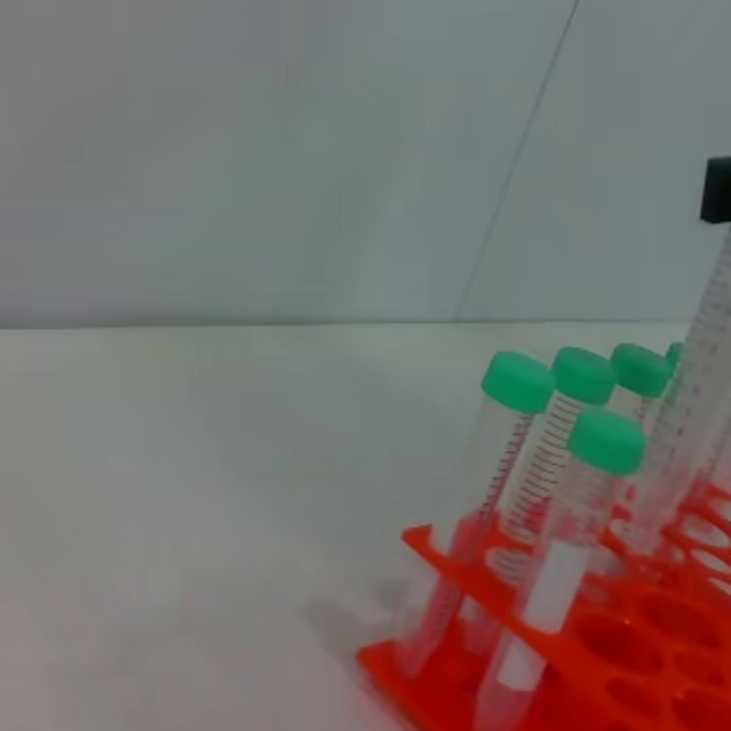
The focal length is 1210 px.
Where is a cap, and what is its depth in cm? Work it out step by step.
Location: (606, 440)
Edges: (574, 430), (642, 453)
Size in the image = sqrt((642 - 574)**2 + (453 - 430)**2) = 72 px
True size ~ 2.0 cm
Depth = focal length * true size / size in the image = 1210 * 2.0 / 72 = 33.6 cm
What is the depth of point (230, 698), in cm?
37.1
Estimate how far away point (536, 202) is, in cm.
78.4
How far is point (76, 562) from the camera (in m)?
0.409
